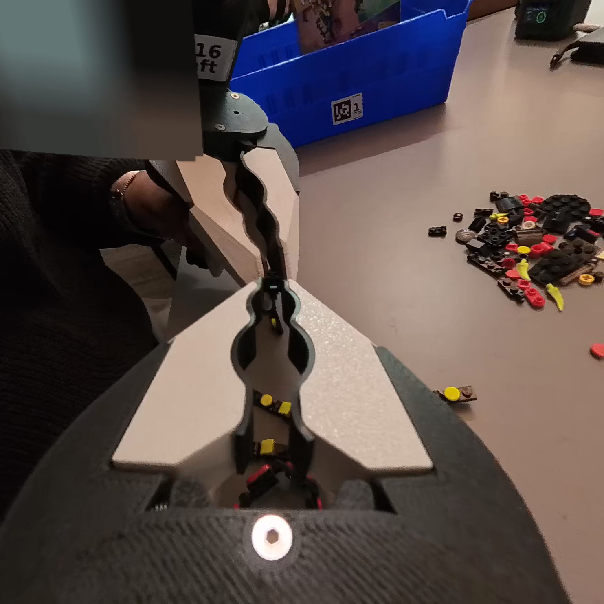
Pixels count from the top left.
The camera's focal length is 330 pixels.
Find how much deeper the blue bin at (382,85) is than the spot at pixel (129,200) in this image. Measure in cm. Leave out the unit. 17.8
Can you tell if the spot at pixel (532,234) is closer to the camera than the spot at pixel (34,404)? No.
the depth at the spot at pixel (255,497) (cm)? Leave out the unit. 17.9
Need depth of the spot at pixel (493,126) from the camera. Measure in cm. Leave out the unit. 40.3
